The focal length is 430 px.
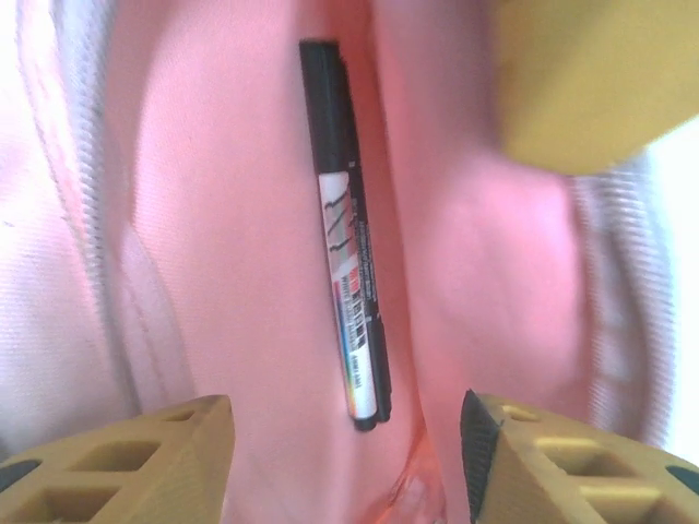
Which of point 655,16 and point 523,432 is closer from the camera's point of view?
point 655,16

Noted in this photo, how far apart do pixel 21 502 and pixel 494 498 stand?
2.83 inches

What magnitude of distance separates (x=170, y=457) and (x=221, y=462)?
0.025 metres

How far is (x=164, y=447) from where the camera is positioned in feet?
0.224

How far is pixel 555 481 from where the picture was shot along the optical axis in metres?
0.059

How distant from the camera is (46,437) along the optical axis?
91mm

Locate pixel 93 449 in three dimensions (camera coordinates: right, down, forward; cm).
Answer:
(-4.1, 3.1, 6.9)

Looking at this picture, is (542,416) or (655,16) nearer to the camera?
(655,16)

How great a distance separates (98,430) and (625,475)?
84 mm

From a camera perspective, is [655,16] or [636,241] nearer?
[655,16]

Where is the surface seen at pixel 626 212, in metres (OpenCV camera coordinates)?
(0.047, -0.008, 0.072)

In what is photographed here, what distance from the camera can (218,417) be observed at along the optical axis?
0.085m

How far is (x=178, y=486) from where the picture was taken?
67mm

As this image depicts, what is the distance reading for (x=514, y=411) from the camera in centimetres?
8.2

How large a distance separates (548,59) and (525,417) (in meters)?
0.061

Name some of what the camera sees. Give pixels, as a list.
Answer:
- black marker [348,241]
- pocket [220,273]

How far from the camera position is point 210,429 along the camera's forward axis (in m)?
0.080

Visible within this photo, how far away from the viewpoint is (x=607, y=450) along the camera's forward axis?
68 mm
